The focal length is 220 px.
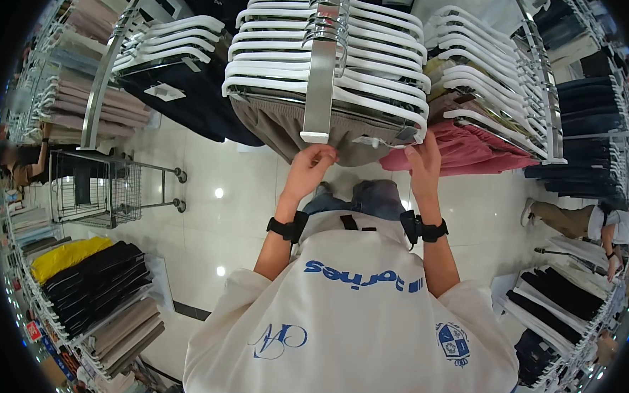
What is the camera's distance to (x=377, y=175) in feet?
4.747

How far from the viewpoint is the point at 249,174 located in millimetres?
1450

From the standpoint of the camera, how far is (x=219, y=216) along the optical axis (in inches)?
61.76

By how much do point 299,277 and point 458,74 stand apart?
45.4 cm

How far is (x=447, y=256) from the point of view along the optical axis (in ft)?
1.186

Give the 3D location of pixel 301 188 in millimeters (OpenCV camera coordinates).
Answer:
(-25, -15, 415)

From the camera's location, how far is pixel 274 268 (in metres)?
0.399

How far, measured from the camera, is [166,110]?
550 millimetres

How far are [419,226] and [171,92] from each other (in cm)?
67.1

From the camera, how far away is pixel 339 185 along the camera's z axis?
4.550 ft

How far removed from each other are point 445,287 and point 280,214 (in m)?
0.360

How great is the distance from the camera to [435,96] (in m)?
0.386

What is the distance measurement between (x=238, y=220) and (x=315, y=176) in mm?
1309

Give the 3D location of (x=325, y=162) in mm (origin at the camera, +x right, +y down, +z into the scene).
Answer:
(21, -66, 421)

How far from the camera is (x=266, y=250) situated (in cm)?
41.0

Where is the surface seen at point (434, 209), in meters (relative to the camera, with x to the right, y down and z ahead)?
(0.220, 0.026, 0.360)
